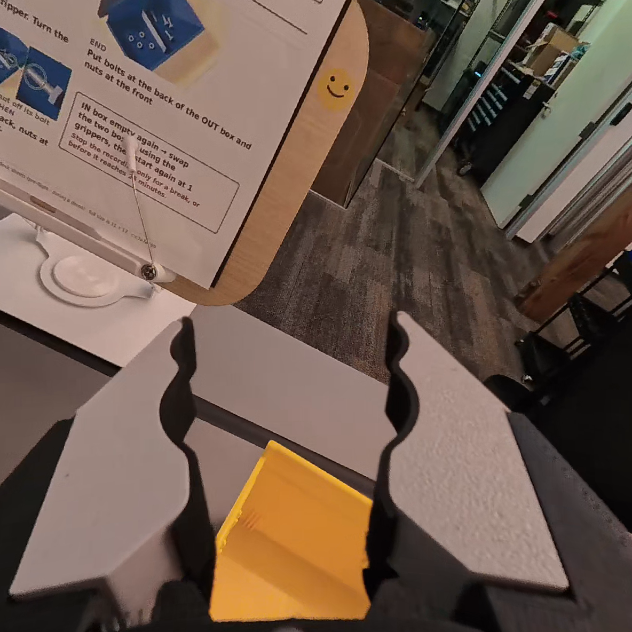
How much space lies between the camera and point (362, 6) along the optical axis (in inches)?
88.33

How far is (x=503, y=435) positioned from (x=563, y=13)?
6209 millimetres

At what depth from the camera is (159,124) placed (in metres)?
0.308

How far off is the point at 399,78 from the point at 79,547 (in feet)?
8.744

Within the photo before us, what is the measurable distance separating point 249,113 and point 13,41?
162mm

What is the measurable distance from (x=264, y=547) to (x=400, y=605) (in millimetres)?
337

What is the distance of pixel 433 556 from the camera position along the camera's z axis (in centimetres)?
6.3

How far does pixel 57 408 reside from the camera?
1.157 ft

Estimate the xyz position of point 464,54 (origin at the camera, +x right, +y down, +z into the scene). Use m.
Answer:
(1.653, -2.910, 5.256)

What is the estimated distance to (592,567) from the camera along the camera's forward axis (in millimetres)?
62

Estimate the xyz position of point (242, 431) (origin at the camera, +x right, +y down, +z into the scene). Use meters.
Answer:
(-0.076, 0.120, 0.425)

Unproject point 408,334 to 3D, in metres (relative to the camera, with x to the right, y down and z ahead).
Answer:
(0.025, 0.006, 0.121)

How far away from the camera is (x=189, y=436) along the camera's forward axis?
393 mm

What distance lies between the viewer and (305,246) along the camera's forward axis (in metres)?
2.259

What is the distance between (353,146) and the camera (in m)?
2.599

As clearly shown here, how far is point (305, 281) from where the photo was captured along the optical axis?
2024mm
